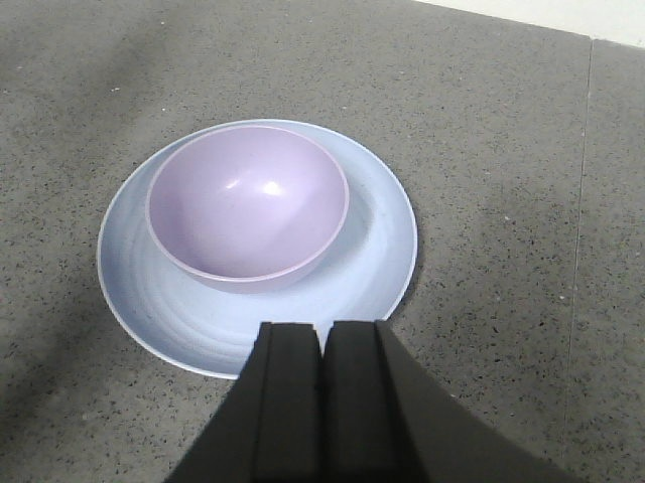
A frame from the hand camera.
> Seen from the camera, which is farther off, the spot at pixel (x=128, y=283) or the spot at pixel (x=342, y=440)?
spot at pixel (x=128, y=283)
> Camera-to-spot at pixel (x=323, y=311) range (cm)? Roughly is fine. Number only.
34
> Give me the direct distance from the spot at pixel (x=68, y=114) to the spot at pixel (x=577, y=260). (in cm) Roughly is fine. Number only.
46
